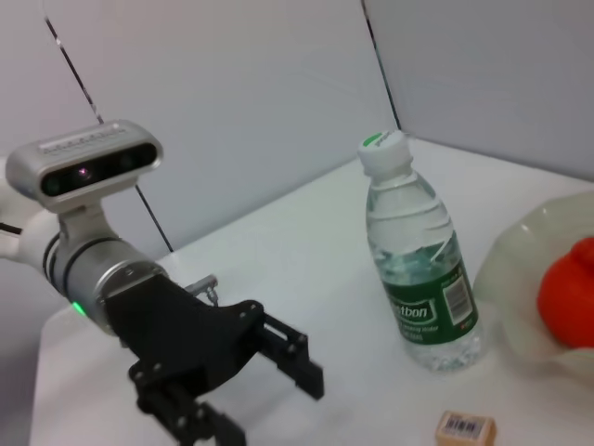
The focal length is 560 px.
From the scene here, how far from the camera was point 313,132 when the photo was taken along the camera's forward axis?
2.816ft

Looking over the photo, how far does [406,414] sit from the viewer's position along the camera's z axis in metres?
0.39

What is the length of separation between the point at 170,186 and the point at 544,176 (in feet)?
1.62

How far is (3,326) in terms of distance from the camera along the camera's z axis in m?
0.78

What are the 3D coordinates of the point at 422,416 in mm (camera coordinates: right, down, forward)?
(81, 131, 387)

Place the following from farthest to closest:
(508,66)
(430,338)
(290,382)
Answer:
(508,66) → (290,382) → (430,338)

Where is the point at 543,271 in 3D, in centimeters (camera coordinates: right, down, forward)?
(18.2, 3.6, 43.0)

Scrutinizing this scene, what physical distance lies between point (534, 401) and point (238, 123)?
0.57 m

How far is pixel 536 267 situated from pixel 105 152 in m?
0.32

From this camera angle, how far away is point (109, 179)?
13.32 inches

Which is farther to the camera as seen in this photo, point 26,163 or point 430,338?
point 430,338

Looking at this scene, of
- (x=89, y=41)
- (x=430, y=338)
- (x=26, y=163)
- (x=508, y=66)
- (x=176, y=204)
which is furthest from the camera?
(x=176, y=204)

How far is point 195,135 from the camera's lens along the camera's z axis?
31.47 inches

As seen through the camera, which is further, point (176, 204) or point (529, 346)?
point (176, 204)

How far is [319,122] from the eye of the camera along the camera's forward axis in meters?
0.86

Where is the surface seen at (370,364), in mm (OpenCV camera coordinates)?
(54, 113, 453)

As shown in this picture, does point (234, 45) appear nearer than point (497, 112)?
No

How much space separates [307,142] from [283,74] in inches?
4.24

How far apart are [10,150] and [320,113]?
1.397 ft

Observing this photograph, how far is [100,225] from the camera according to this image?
38.8 cm

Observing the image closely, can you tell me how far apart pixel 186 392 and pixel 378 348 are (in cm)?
21.0

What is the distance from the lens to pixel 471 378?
0.40m

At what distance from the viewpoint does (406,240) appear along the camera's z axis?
14.66 inches
